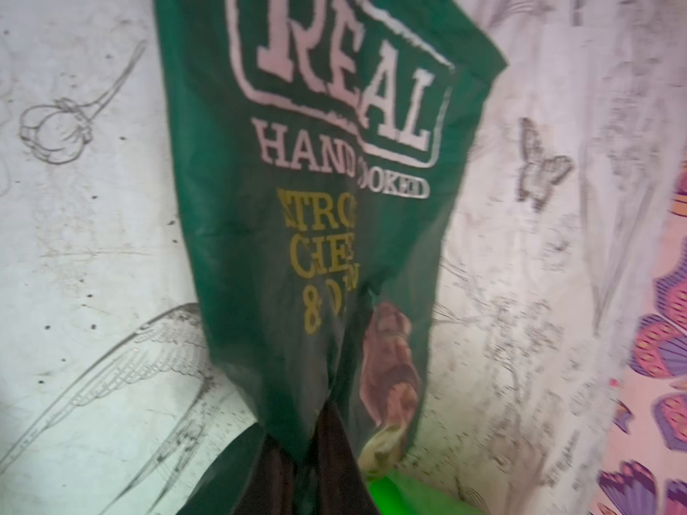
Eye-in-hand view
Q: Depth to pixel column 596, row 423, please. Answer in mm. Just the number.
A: 473
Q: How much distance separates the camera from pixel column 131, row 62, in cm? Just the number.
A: 9.9
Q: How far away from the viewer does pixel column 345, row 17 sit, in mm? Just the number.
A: 135
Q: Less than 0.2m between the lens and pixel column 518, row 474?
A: No
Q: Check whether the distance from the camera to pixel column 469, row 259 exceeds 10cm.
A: Yes
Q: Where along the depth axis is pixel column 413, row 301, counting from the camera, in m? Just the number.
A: 0.205
